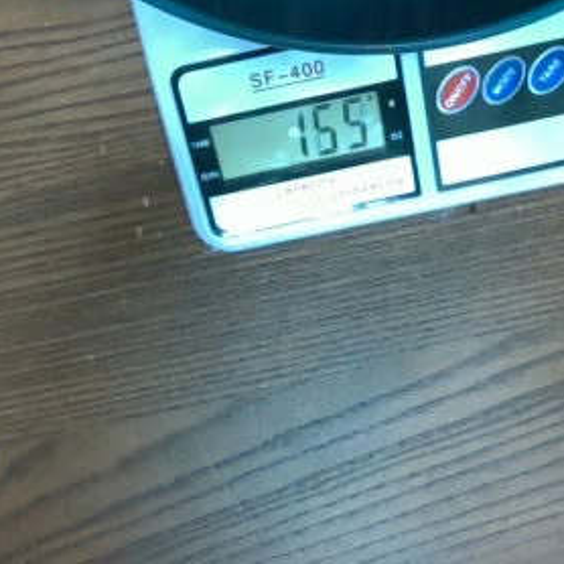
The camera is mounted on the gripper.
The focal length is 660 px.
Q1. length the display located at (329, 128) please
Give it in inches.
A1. 2.0

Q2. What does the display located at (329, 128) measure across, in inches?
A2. 0.7

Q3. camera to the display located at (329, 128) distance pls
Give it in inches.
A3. 8.1

